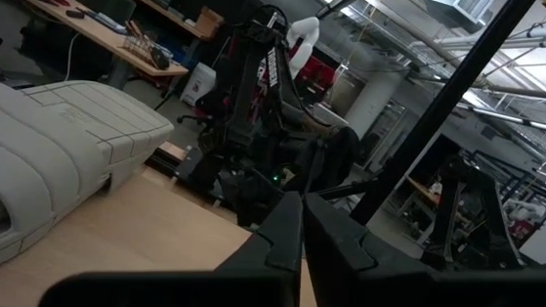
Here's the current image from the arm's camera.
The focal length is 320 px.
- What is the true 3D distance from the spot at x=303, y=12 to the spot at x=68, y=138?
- Approx. 194.4in
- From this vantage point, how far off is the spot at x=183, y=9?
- Approx. 173.0in
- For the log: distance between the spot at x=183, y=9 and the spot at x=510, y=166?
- Approx. 206.5in
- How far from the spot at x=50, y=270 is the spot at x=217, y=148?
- Approx. 20.1in
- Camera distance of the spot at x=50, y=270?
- Approx. 7.9in
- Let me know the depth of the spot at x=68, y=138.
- Approx. 9.1in
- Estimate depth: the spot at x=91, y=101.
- Approx. 11.9in
